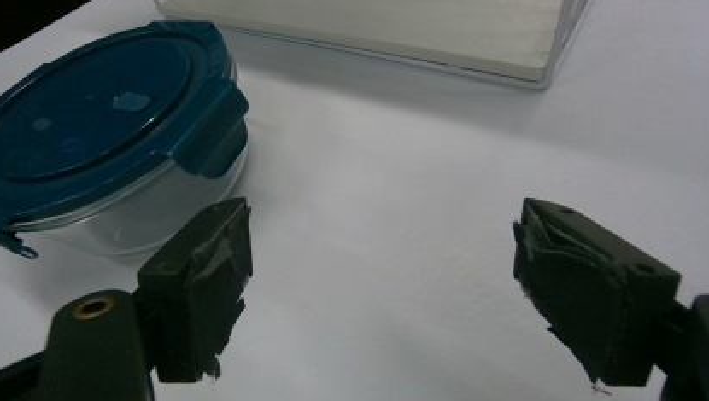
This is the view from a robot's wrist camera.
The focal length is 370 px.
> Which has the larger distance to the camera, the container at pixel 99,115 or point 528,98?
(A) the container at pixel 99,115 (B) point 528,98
(B)
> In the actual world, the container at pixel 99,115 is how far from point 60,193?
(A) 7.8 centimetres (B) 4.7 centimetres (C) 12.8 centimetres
(B)
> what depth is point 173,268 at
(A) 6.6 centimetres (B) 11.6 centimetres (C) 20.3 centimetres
(A)
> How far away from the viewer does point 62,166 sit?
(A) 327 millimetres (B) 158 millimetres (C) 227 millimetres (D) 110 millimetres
(B)
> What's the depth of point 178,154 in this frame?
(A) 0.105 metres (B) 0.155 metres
(B)
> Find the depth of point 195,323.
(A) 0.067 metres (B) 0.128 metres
(A)
